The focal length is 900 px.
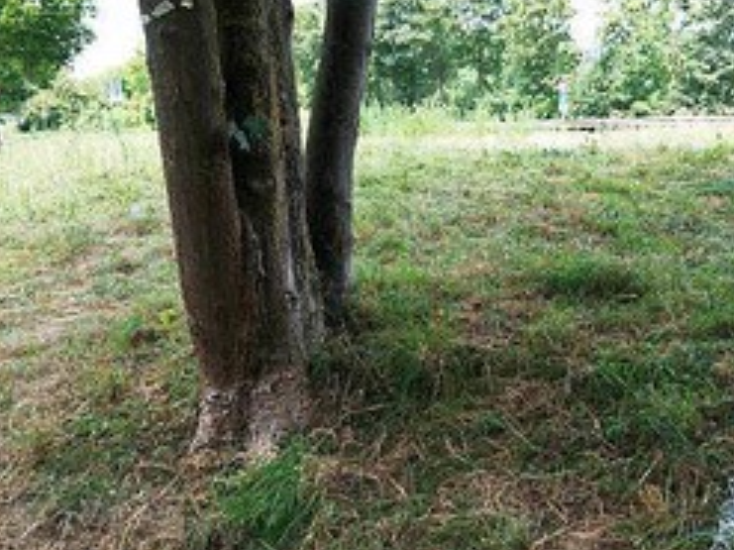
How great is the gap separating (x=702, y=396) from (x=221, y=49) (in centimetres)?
203

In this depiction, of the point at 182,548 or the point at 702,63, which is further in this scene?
the point at 702,63

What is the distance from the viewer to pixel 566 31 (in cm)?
4029

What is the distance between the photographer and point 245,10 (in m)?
3.10

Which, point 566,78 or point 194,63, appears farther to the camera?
point 566,78

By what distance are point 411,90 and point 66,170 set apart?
33271mm

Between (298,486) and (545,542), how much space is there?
0.82 metres

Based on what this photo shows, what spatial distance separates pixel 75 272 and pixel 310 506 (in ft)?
13.3

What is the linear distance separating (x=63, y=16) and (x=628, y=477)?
19167 mm

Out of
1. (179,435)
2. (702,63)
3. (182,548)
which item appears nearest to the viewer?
(182,548)

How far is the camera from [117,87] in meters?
37.8

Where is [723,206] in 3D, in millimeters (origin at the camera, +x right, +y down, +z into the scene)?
(2574, -468, 6612)

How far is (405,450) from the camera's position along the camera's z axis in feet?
10.1

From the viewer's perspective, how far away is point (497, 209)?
705 centimetres

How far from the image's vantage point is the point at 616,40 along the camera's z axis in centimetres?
4088

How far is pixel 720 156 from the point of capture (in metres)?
9.10

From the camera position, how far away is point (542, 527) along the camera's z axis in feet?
8.50

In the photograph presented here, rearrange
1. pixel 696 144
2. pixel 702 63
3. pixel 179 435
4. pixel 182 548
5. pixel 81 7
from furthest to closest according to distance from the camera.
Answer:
pixel 702 63 > pixel 81 7 > pixel 696 144 > pixel 179 435 > pixel 182 548

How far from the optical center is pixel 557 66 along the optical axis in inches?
1585

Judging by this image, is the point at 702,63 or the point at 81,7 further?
the point at 702,63

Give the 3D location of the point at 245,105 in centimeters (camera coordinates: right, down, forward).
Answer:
(-42, -56, 314)

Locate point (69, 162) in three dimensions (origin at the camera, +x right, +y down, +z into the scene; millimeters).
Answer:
(-3858, -1419, 11867)

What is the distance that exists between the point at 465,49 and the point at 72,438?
41.8 metres
